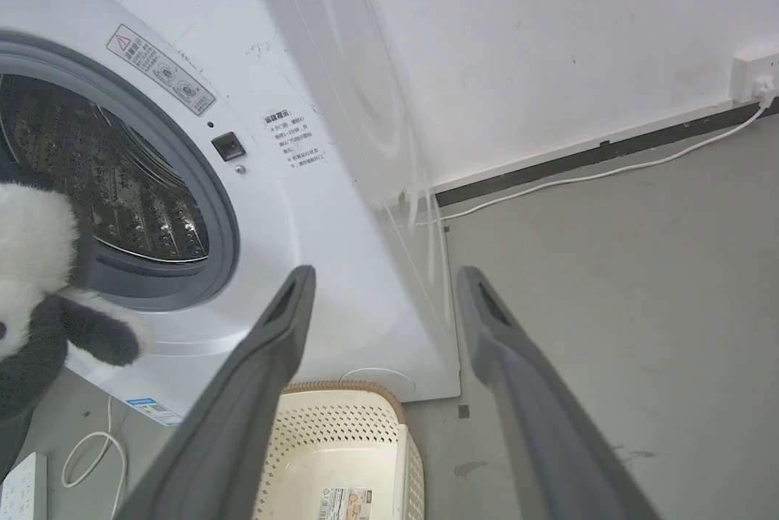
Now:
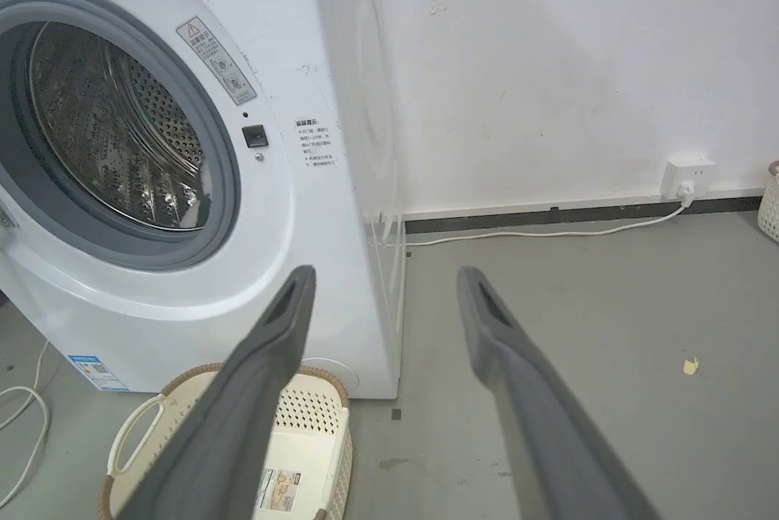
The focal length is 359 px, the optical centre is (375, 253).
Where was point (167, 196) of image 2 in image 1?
[187, 223]
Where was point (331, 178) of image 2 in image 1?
[324, 175]
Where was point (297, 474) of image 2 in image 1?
[368, 491]
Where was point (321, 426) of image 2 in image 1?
[383, 436]
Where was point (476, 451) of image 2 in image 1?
hidden
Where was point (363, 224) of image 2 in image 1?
[375, 216]
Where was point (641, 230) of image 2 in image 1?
[715, 145]
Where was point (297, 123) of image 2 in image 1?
[267, 119]
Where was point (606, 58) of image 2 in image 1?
out of view
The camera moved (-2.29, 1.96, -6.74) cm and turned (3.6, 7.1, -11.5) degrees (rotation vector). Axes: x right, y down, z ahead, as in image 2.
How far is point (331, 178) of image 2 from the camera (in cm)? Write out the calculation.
Match in image 1: (324, 175)
Lens distortion: small
With the camera's turn undone = (324, 175) rotated by (-3.6, -7.1, 11.5) degrees = (294, 184)
Shift in x = 294 - 331 = -37 px
Pixels from centre = 294 - 375 = -81 px
Depth = (focal length × move right - pixels from centre × move ahead) / shift = (359 × (-2.29) - (-81) × (-6.74)) / (-37) = (-822.11 - 545.94) / (-37) = -1368.05 / (-37) = 37.0 cm
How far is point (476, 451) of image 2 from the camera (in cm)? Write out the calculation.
Match in image 1: hidden, so can't triangulate
Depth by eye ≈ 53.7 cm
